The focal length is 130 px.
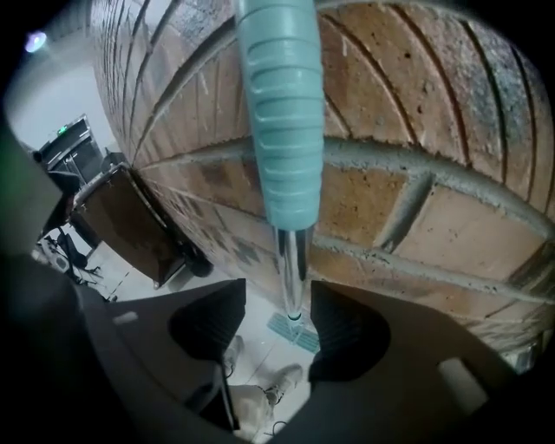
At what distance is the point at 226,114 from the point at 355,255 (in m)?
0.121

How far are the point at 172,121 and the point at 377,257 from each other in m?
0.205

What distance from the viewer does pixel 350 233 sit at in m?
0.072

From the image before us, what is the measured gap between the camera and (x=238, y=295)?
86 mm

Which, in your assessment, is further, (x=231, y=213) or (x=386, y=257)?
(x=231, y=213)

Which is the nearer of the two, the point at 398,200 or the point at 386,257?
the point at 398,200

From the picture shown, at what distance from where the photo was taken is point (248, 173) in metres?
0.085

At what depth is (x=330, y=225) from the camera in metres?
0.077

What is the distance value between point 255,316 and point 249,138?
1.045 m

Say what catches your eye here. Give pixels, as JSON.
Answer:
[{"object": "shiny metal pole", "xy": [293, 269]}]

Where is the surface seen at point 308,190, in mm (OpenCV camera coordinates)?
(11, -9, 45)

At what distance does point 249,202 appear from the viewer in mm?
108

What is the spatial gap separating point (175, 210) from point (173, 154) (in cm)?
40.1

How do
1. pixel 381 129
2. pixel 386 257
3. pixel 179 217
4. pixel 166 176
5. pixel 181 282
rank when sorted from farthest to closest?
pixel 181 282 > pixel 179 217 > pixel 166 176 > pixel 386 257 > pixel 381 129

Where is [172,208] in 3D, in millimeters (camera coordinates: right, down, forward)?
(-448, -36, 465)

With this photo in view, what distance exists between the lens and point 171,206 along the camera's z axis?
18.12 inches

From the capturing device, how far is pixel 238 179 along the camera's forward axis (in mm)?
94

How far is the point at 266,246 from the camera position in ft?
0.499
